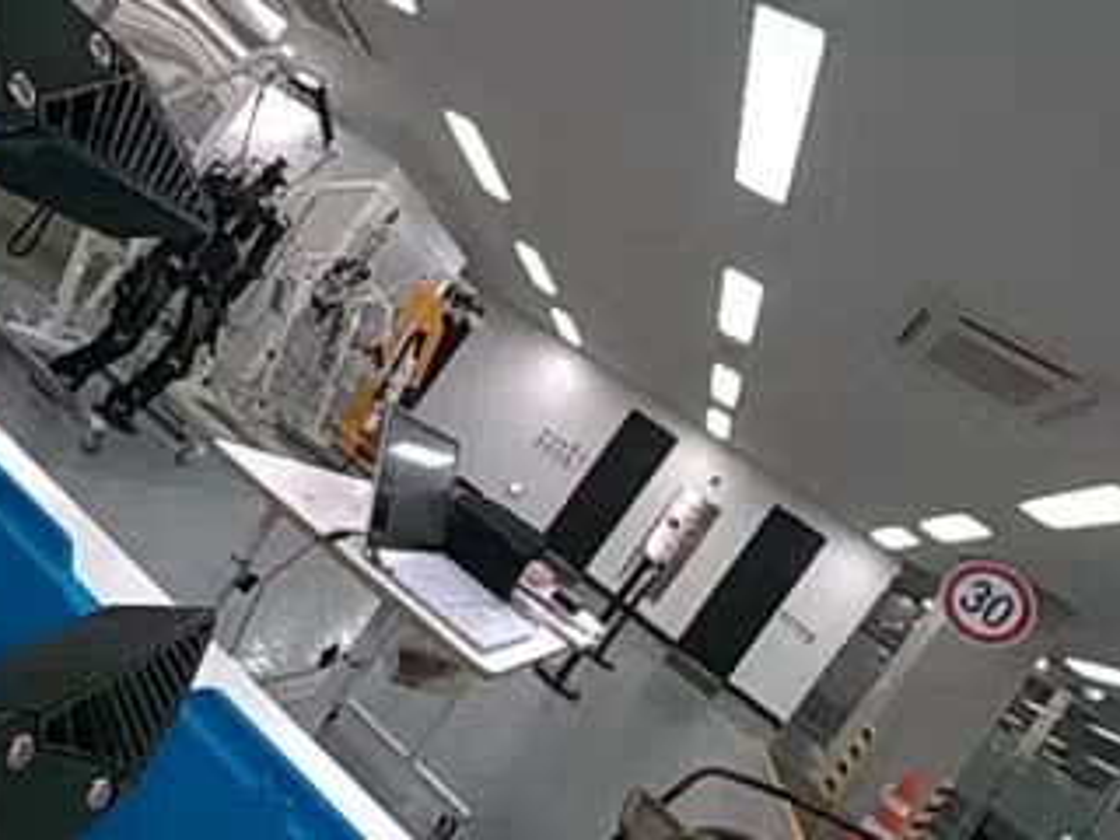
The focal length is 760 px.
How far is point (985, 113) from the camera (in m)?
2.487
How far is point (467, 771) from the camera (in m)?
2.553
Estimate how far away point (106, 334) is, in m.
3.165
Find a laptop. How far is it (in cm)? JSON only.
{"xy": [414, 463], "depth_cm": 132.2}
